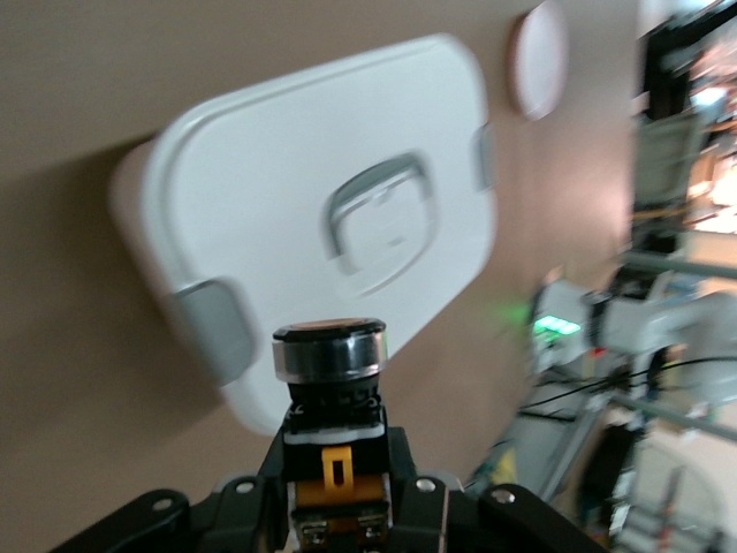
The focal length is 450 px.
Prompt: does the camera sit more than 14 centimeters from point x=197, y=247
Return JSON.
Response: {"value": true}

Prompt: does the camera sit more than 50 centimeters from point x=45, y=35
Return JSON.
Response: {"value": false}

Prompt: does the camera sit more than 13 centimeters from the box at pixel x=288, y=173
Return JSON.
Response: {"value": true}

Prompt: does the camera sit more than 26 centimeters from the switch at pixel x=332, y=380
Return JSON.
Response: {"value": false}

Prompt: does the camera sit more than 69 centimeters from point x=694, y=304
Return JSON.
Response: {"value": true}

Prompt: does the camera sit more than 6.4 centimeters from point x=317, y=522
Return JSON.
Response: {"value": true}

